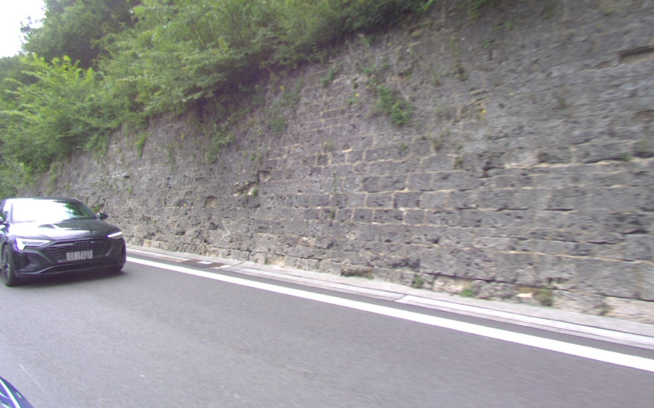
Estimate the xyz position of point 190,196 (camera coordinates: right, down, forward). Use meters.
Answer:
(-3.92, -0.23, 11.84)

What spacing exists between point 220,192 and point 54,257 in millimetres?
3843

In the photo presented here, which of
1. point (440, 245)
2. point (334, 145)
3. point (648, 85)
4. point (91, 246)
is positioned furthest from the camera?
point (91, 246)

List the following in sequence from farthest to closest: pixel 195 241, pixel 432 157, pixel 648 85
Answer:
pixel 195 241 > pixel 432 157 > pixel 648 85

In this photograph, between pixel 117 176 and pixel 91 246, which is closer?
pixel 91 246

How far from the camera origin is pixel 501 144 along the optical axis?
603cm

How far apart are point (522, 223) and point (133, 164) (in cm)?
1376

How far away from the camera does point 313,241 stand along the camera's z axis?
26.5ft

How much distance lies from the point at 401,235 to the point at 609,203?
292 centimetres

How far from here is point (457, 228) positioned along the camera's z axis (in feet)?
20.1

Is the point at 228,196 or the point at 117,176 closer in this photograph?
the point at 228,196

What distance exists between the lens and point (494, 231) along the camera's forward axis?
18.9 feet

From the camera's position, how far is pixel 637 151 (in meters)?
4.81

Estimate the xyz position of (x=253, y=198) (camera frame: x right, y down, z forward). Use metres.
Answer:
(-1.73, -0.12, 9.69)

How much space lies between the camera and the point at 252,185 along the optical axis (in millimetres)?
9989

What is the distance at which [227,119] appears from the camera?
11307 millimetres

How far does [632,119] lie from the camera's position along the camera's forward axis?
16.2 ft

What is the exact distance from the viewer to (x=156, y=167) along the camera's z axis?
45.2 feet

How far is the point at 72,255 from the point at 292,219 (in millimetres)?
4999

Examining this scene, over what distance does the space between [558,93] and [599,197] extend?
1.56 metres

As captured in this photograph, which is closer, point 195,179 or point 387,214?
point 387,214

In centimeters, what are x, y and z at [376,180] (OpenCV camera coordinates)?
(90, -42, 741)

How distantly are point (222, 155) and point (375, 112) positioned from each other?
16.7 ft
